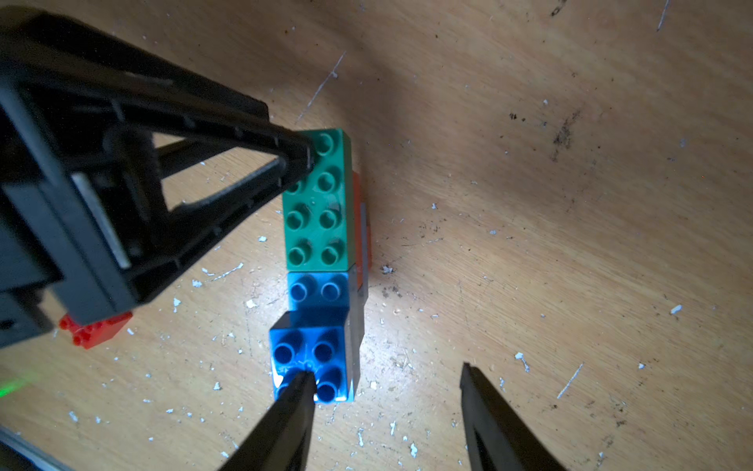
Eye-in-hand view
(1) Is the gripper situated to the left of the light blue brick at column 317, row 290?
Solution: no
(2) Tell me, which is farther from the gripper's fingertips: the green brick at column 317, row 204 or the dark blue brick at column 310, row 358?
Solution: the green brick
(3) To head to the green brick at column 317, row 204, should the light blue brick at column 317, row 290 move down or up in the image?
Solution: up
